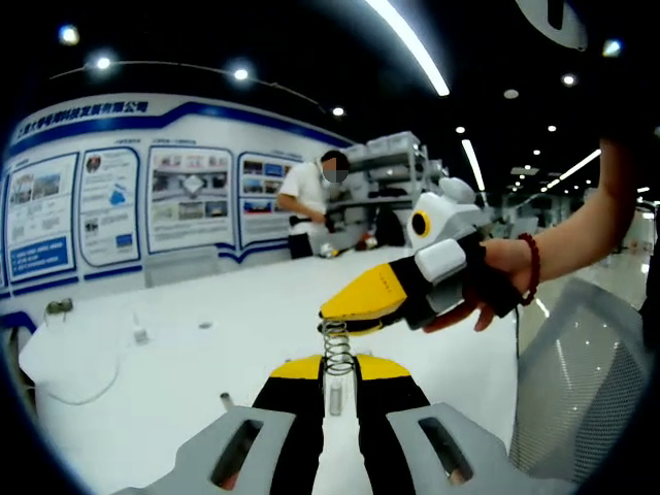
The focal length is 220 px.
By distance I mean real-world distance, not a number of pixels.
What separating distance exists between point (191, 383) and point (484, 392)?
42.0 cm

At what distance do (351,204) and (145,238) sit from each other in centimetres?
243.1

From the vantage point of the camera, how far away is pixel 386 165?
277.9cm

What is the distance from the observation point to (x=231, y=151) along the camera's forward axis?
2043 mm

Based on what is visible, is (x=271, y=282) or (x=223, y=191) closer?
(x=271, y=282)

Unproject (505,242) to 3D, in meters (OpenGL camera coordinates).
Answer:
(0.157, 0.009, -0.155)

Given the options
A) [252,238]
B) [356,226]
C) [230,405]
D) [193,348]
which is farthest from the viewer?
[356,226]

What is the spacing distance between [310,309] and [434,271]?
0.476 metres

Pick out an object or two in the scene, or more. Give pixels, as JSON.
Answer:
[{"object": "held spring", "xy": [335, 345]}]

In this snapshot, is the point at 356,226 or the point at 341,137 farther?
the point at 341,137

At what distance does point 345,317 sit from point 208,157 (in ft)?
7.883

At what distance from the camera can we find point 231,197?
6.953 feet

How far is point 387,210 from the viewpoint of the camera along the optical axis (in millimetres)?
2466

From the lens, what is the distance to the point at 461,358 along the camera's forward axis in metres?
0.286

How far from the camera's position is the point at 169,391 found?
205mm

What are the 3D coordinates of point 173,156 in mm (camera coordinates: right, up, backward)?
(-1565, 941, -1559)

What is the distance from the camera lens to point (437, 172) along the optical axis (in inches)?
124.66

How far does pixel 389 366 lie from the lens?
86 mm
